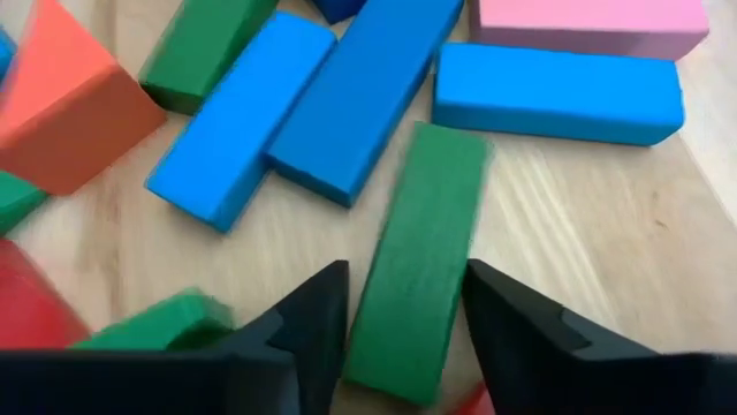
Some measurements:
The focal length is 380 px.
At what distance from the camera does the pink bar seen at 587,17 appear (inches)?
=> Roughly 4.9 inches
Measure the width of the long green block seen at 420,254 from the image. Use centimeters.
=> Roughly 2.4 centimeters
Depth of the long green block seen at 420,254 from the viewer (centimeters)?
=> Roughly 10.3 centimeters
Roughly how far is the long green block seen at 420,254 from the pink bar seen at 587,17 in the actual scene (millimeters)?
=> Roughly 100 millimeters
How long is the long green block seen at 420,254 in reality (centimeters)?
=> Roughly 7.6 centimeters
